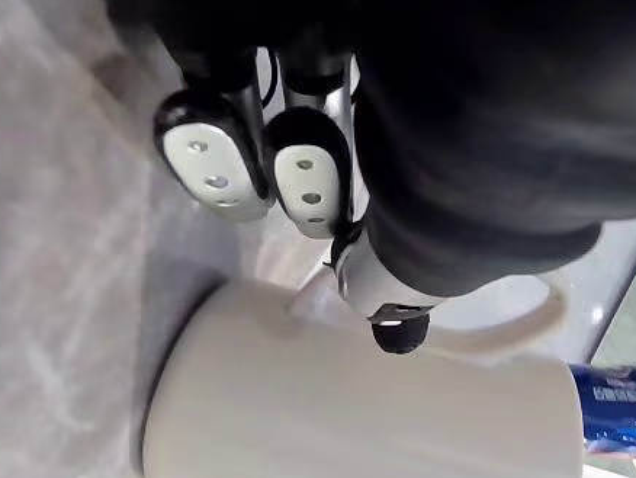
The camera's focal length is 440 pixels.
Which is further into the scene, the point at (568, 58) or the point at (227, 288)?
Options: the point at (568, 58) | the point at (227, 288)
the point at (227, 288)
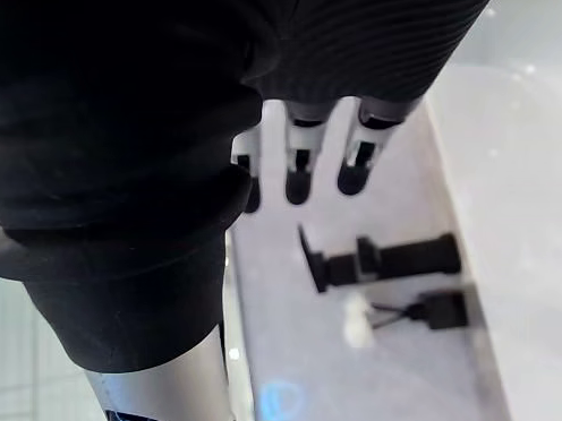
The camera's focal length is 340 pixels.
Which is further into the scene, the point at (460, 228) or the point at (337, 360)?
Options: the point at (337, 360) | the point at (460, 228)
the point at (337, 360)
